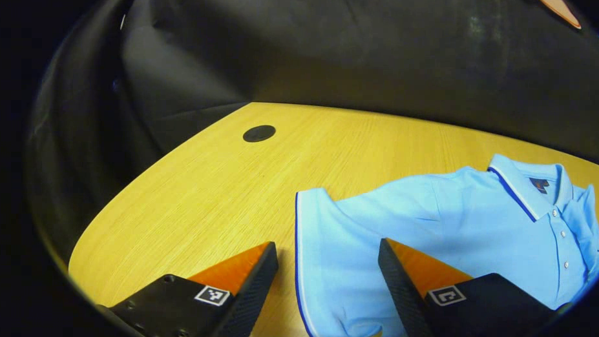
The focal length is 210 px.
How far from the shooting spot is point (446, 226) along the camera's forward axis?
0.136 meters

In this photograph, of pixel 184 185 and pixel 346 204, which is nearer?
pixel 346 204

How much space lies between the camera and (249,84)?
1.271 ft

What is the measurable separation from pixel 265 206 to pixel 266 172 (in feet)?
0.181

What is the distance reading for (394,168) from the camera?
203 millimetres

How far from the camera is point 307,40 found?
26.7 cm

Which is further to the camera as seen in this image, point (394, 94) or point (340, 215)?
point (394, 94)

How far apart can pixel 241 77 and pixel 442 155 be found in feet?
1.299

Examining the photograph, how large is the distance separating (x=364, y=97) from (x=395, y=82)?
0.061 meters

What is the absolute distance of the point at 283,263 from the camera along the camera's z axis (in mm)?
146

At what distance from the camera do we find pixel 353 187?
0.636 ft

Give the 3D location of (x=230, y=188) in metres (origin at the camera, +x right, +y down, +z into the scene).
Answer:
(-0.078, 0.026, 0.222)

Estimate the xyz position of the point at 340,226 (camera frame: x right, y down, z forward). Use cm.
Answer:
(3.2, 5.4, 16.0)

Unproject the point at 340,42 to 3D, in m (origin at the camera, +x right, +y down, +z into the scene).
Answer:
(0.053, -0.213, 0.251)

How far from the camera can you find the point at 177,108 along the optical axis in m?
0.455

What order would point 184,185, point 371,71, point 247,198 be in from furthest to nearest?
point 371,71 > point 184,185 > point 247,198

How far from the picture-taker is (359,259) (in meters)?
0.135

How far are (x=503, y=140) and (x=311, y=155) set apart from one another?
31.7 centimetres

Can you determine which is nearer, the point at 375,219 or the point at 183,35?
the point at 375,219

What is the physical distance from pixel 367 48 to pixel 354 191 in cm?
23.4

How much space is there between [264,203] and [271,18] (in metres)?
0.319

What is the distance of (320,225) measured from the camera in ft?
0.539

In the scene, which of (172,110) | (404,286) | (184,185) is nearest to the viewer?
(404,286)
